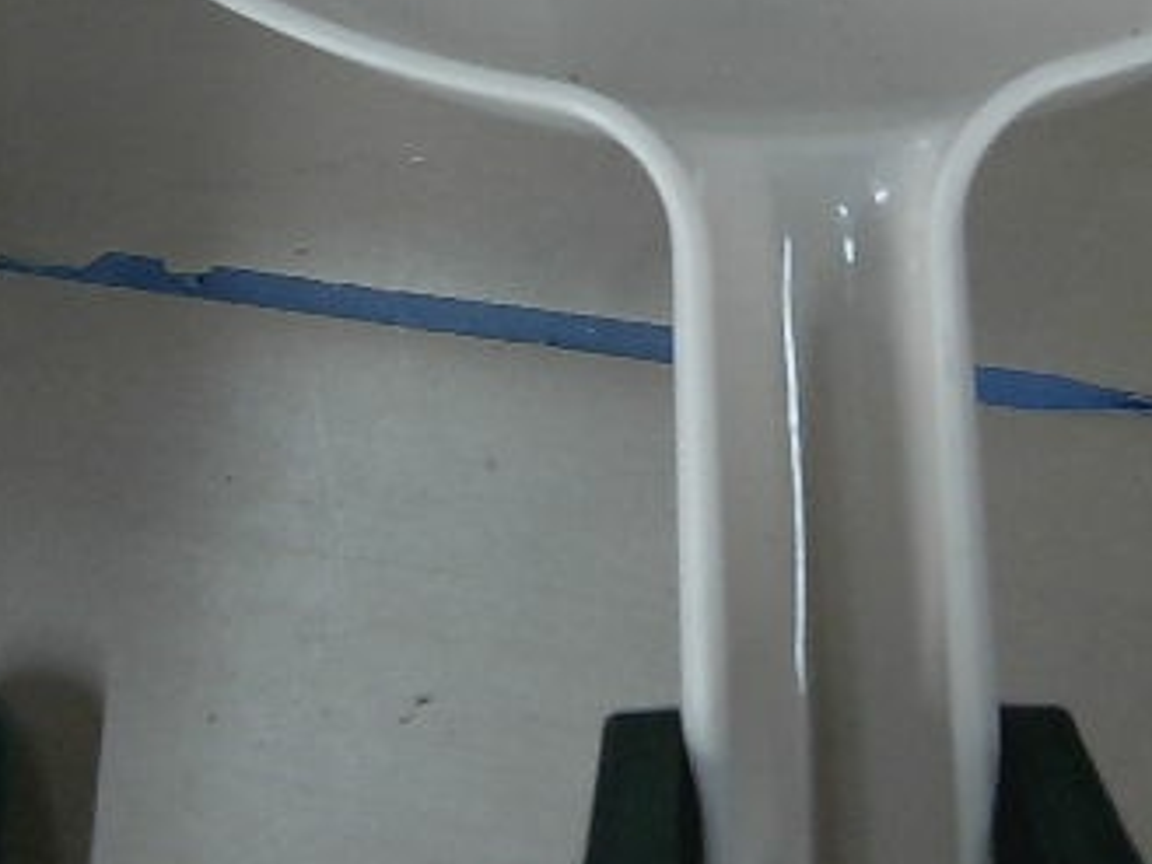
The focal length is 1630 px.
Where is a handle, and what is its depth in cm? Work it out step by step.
Location: (828, 487)
Edge pixels: (683, 605), (981, 594)
Size in the image = √((981 − 683)² + (605 − 594)²) = 298 px
Physical size ≈ 2.8 cm
Distance from the camera = focal length × physical size ÷ size in the image = 1630 × 2.8 ÷ 298 = 15.3 cm
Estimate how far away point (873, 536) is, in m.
0.157
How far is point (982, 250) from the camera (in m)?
0.413
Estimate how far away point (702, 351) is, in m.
0.162
